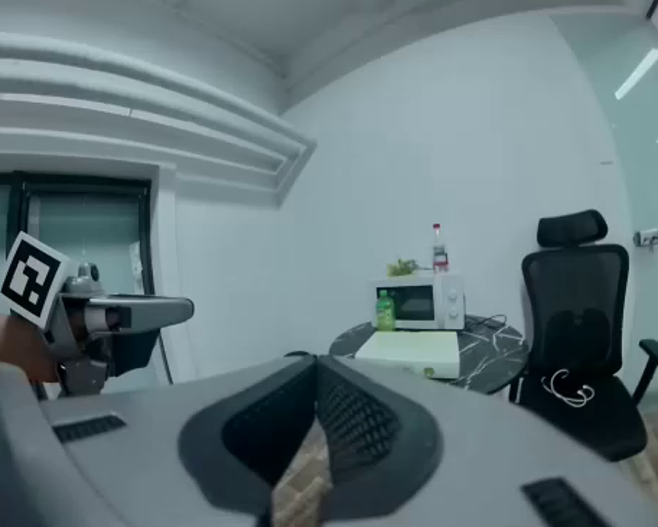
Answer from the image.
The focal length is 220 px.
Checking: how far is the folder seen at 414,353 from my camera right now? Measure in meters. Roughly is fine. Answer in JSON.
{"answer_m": 0.7}
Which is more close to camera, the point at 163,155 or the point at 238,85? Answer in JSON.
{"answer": "point at 163,155"}
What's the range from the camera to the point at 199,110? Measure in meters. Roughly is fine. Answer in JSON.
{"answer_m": 1.0}
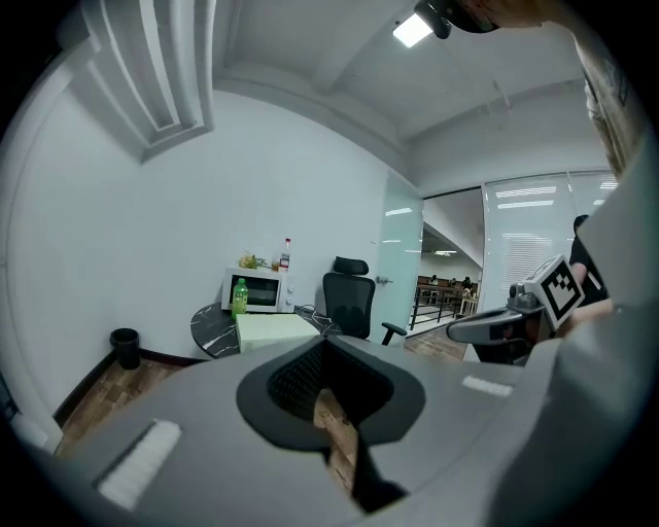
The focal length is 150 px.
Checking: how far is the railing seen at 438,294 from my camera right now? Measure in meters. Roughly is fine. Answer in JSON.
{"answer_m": 3.6}
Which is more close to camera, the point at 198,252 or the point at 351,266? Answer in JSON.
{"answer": "point at 198,252"}
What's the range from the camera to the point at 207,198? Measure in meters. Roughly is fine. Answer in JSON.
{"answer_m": 1.0}
